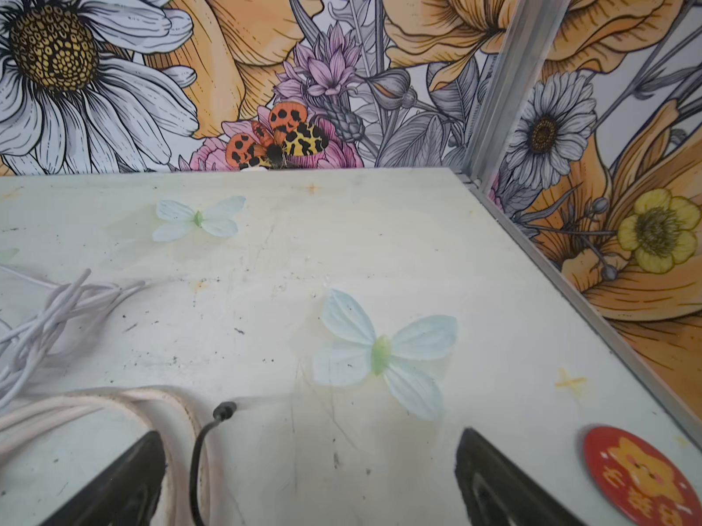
Seen from the wrist camera, the red badge is offset from the fingertips by 17.3 cm to the right.
Looking down the gripper's axis, the fingertips are behind the red badge by 2.9 cm.
